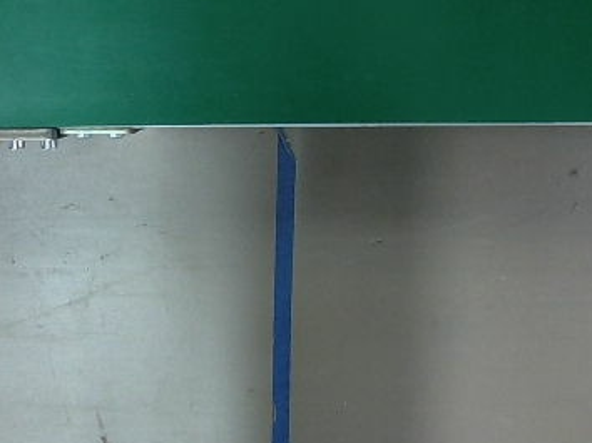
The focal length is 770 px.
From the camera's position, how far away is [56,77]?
0.340 meters

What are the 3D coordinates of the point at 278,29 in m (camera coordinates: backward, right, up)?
(-0.344, -0.008, 0.086)

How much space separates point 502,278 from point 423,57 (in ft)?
0.511

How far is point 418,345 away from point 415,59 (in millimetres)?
177

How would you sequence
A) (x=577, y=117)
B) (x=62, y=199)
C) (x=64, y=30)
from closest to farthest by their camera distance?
(x=64, y=30) → (x=577, y=117) → (x=62, y=199)

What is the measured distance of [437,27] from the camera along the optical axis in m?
0.350

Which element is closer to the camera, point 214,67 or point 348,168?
point 214,67

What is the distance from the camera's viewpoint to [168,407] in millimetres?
447

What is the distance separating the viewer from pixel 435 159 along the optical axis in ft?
1.417

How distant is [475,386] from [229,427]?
14.6cm

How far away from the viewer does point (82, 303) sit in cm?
43.1

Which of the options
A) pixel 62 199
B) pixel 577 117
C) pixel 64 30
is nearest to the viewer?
pixel 64 30

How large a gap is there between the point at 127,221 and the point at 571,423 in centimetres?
28.6

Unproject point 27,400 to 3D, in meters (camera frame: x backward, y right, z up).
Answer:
(-0.439, -0.154, -0.103)

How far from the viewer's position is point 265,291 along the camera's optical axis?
1.438 ft

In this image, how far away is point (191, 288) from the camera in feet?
1.426

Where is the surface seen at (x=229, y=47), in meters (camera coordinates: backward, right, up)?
(-0.344, -0.030, 0.078)

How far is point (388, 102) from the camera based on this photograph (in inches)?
13.91

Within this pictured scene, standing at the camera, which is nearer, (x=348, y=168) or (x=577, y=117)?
(x=577, y=117)

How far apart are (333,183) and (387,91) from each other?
89mm

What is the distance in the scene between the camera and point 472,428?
1.521 ft
